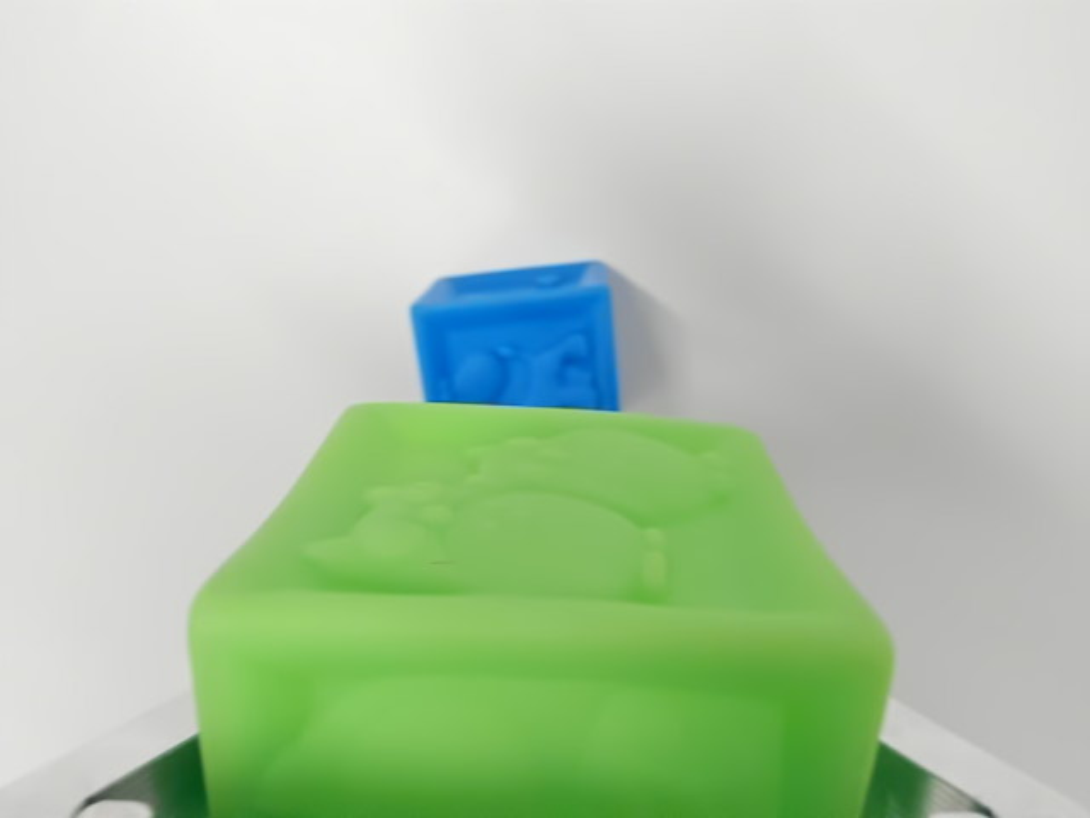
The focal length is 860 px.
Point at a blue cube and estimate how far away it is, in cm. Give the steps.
Location: (508, 336)
Edges: (417, 345), (611, 334)
Span in pixels = √((611 − 417)² + (345 − 334)²) = 194 px
Actual span ≈ 5.3 cm
Depth = focal length × actual span ÷ span in pixels = 860 × 5.3 ÷ 194 = 23.5 cm
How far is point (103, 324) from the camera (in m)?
0.285
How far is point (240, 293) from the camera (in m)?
0.282
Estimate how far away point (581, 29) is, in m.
0.261
